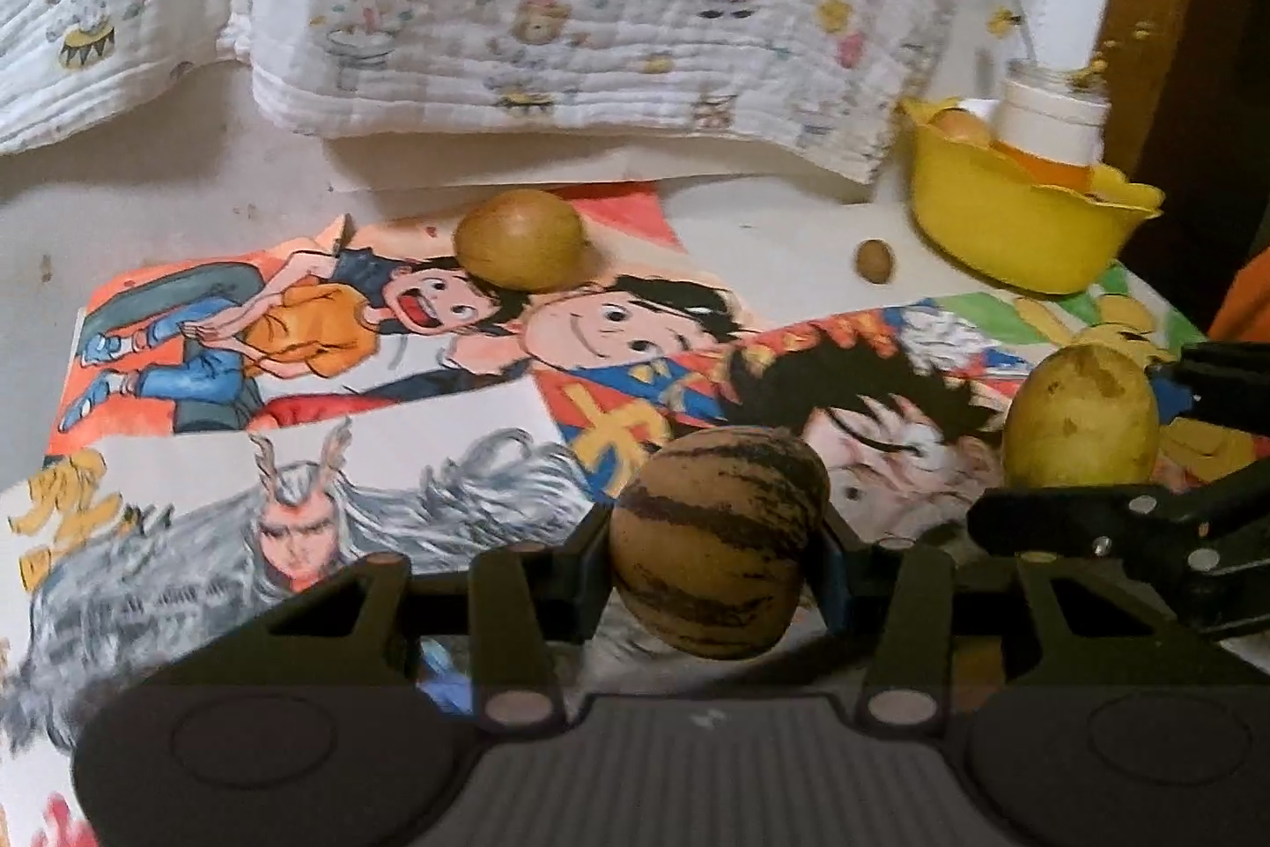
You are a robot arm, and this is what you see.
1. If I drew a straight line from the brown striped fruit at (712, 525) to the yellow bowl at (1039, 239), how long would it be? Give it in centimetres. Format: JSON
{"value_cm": 37.8}
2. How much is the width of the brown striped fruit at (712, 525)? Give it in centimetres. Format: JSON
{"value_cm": 3.9}
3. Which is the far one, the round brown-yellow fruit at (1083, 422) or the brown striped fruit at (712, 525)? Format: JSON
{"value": "round brown-yellow fruit"}
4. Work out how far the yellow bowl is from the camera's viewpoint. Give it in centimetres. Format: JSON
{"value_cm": 40.1}
